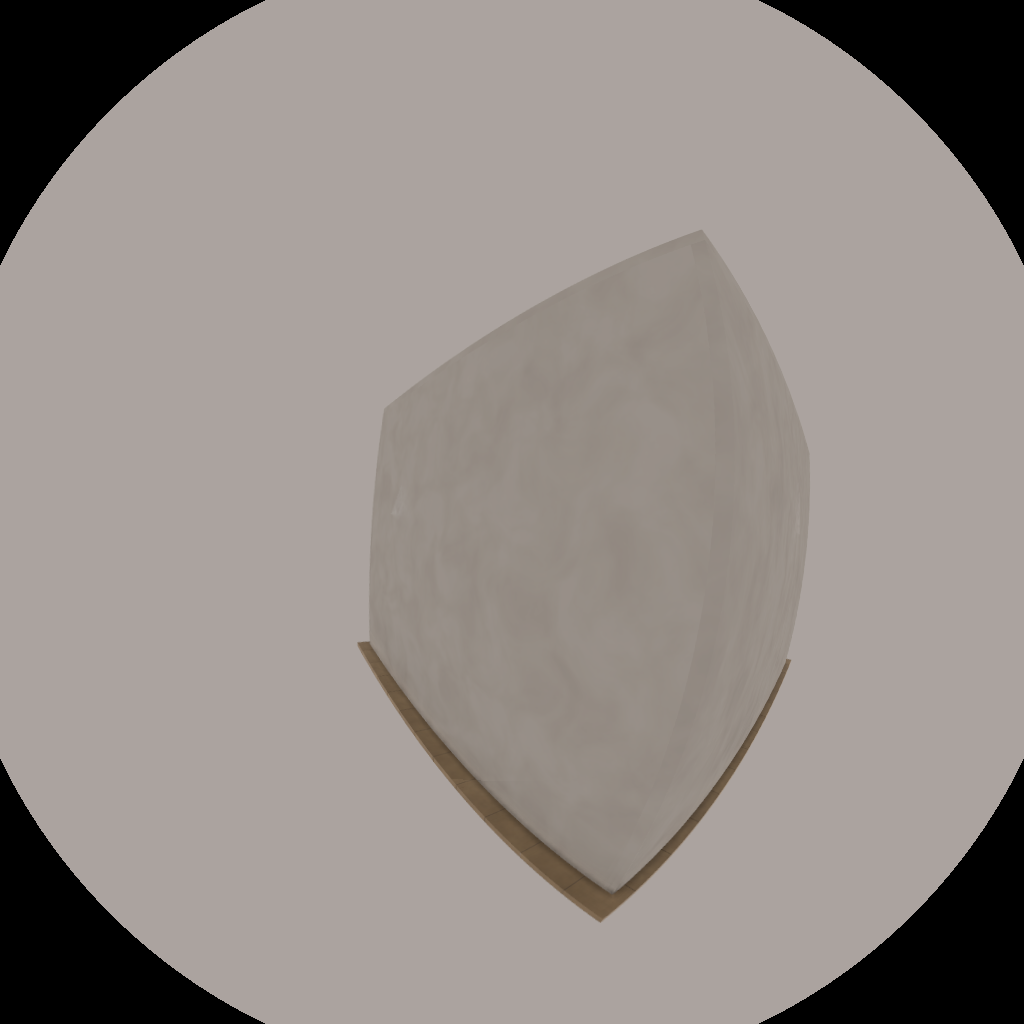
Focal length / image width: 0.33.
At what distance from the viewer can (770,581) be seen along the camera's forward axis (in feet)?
4.327

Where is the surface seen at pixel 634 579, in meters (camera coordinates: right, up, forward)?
(0.393, -0.217, 1.039)

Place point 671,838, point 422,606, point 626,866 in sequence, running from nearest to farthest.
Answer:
point 626,866 → point 671,838 → point 422,606

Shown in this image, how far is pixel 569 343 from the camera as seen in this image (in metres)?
1.332

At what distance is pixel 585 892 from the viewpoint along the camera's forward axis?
0.829m

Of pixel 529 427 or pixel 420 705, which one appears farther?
pixel 420 705

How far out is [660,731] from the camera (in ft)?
2.870

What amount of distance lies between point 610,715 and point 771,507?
42.97 inches

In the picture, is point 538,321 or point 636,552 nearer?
point 636,552

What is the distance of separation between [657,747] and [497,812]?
1206 millimetres

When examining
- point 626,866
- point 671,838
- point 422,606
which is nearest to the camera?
point 626,866

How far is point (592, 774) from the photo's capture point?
3.447 feet

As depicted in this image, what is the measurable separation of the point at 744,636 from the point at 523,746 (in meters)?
1.115

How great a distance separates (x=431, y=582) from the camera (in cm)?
224.1

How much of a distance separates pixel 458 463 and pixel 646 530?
130.4cm

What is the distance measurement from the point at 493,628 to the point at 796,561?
2668 millimetres

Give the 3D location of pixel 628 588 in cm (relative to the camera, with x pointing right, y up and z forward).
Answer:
(37.9, -24.9, 105.4)

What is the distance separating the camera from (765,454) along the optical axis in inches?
42.95

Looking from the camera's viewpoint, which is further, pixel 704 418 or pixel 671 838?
pixel 671 838

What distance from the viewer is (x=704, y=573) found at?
0.849 m

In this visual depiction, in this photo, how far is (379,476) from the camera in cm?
348.8

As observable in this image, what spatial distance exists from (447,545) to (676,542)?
1451 millimetres

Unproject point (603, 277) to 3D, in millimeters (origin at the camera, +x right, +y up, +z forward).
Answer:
(386, 990, 1176)
